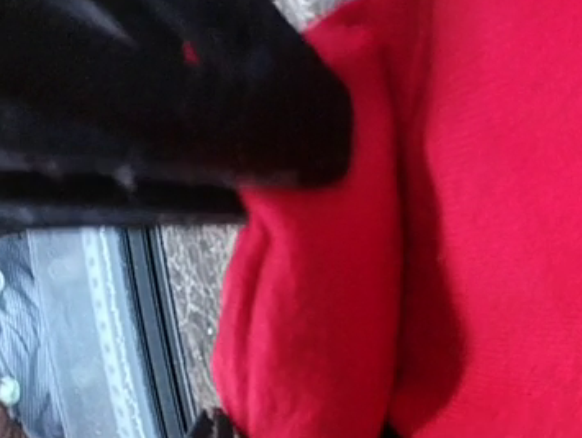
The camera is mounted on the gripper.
(1) What's the distance to the point at (536, 371) from the camera position?
a. 0.037 metres
b. 0.100 metres
c. 0.061 metres
Solution: c.
(2) Distance, the point at (205, 253) to the point at (138, 322)?
a. 0.183 metres
b. 0.091 metres
Solution: b.
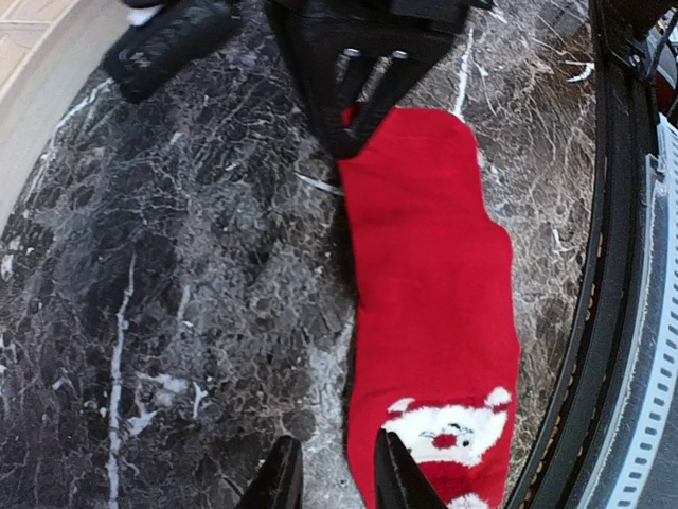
(3) What's the distance to the point at (515, 300) from the camera position?
a. 0.182 metres
b. 0.398 metres
Solution: a.
(4) Distance, the point at (515, 300) to the point at (400, 256)?
a. 0.052 metres
b. 0.036 metres
c. 0.025 metres
d. 0.075 metres
Solution: d.
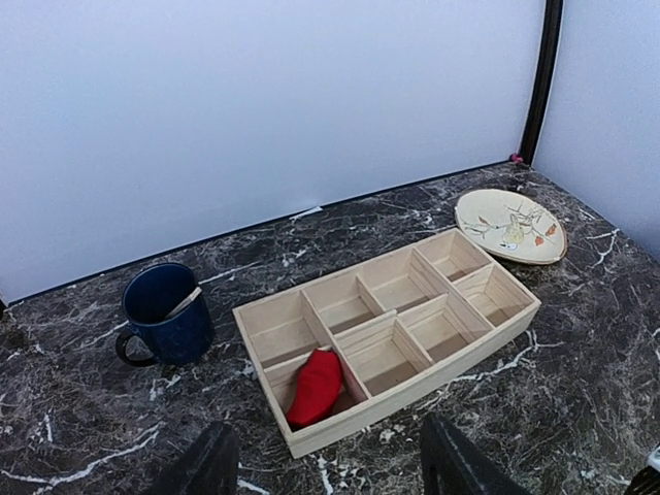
(5) What's the distance to the point at (330, 456) from the camera position?
a. 0.089 metres
b. 0.161 metres
c. 0.522 metres
d. 0.290 metres
Solution: d.
(6) Distance, the point at (437, 469) to the point at (123, 118)?
a. 3.433 metres
b. 0.962 metres
c. 1.817 metres
d. 0.509 metres
Solution: d.
